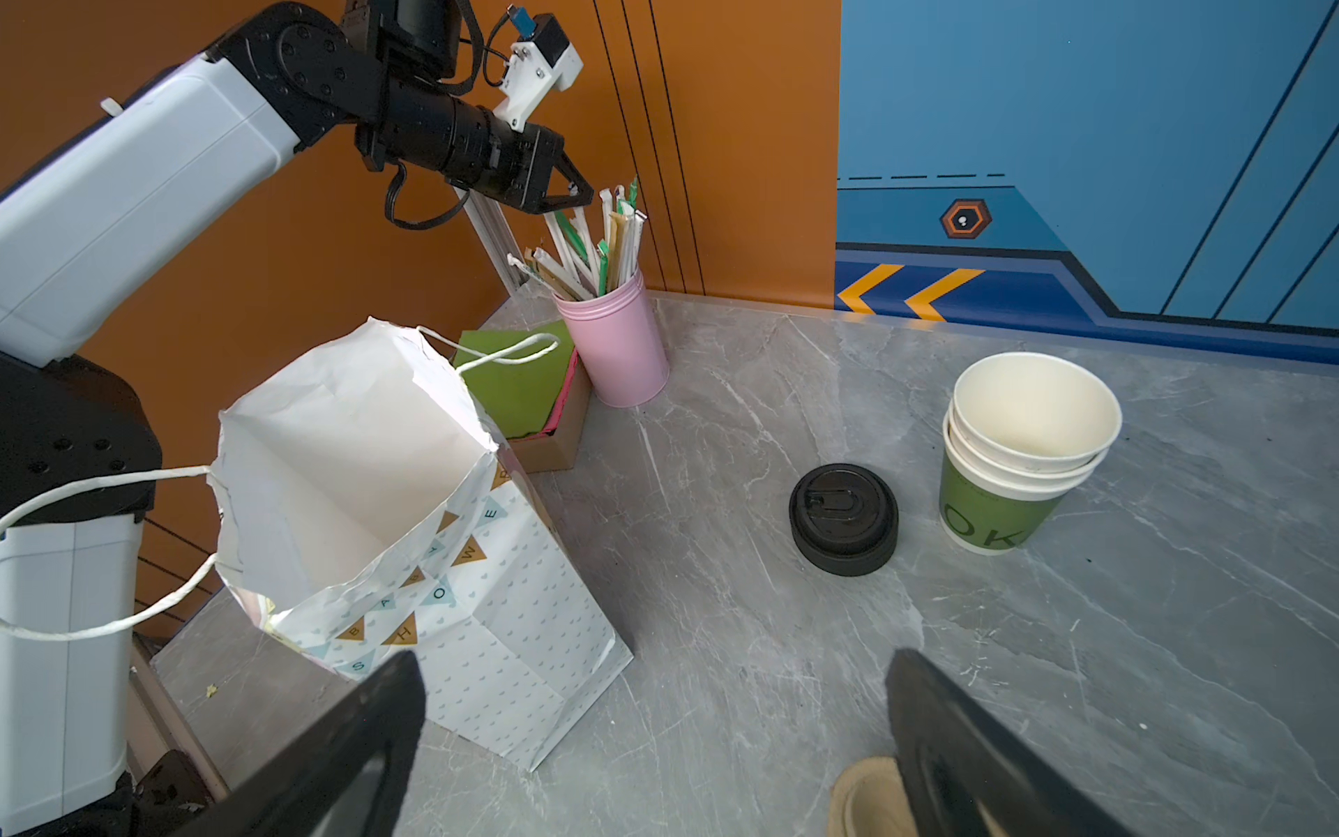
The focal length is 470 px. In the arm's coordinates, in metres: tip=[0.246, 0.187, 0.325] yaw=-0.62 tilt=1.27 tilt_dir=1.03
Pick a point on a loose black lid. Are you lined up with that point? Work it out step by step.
Loose black lid: pixel (842, 518)
Spot straight below the gripper: below the picture
Gap right in the picture ≈ 0.097 m
Gap up in the picture ≈ 0.185 m
Picture right, in the arm's axes = (cos(yaw), sin(yaw)) = (cos(-0.62), sin(-0.62)) = (0.814, -0.581)
Picture up, in the arm's axes = (-sin(yaw), cos(yaw)) = (0.581, 0.814)
Move = gap right × picture right + gap up × picture up = 0.097 × (0.814, -0.581) + 0.185 × (0.581, 0.814) = (0.186, 0.094) m
New position = tip + move = (0.246, 0.187) + (0.186, 0.094) = (0.432, 0.281) m
Distance to move = √(0.186² + 0.094²) = 0.208 m
Lined up (within 0.02 m)? 0.208 ≥ 0.02, so no
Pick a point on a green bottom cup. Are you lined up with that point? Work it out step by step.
Green bottom cup: pixel (994, 511)
Spot straight below the gripper: below the picture
Gap right in the picture ≈ 0.193 m
Gap up in the picture ≈ 0.155 m
Picture right, in the arm's axes = (cos(yaw), sin(yaw)) = (cos(-0.62), sin(-0.62)) = (0.814, -0.581)
Picture up, in the arm's axes = (-sin(yaw), cos(yaw)) = (0.581, 0.814)
Move = gap right × picture right + gap up × picture up = 0.193 × (0.814, -0.581) + 0.155 × (0.581, 0.814) = (0.247, 0.014) m
New position = tip + move = (0.246, 0.187) + (0.247, 0.014) = (0.493, 0.201) m
Distance to move = √(0.247² + 0.014²) = 0.247 m
Lined up (within 0.02 m)? 0.247 ≥ 0.02, so no
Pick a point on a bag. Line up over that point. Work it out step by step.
Bag: pixel (377, 471)
Spot straight below the gripper: below the picture
Gap right in the picture ≈ -0.282 m
Gap up in the picture ≈ 0.221 m
Picture right, in the arm's axes = (cos(yaw), sin(yaw)) = (cos(-0.62), sin(-0.62)) = (0.814, -0.581)
Picture up, in the arm's axes = (-sin(yaw), cos(yaw)) = (0.581, 0.814)
Move = gap right × picture right + gap up × picture up = -0.282 × (0.814, -0.581) + 0.221 × (0.581, 0.814) = (-0.101, 0.344) m
New position = tip + move = (0.246, 0.187) + (-0.101, 0.344) = (0.145, 0.531) m
Distance to move = √((-0.101)² + 0.344²) = 0.359 m
Lined up before moving (within 0.02 m)? 0.359 ≥ 0.02, so no
